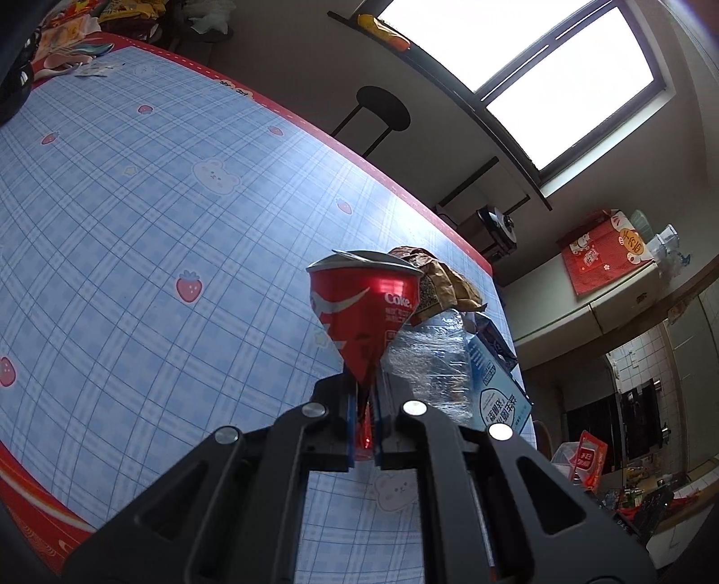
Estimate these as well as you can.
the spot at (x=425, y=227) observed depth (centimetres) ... 51.9
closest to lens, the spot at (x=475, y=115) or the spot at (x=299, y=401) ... spot at (x=299, y=401)
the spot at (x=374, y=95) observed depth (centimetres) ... 89.0
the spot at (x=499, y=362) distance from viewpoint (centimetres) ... 31.4
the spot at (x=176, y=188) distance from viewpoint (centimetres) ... 24.2
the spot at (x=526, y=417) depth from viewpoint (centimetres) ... 27.6
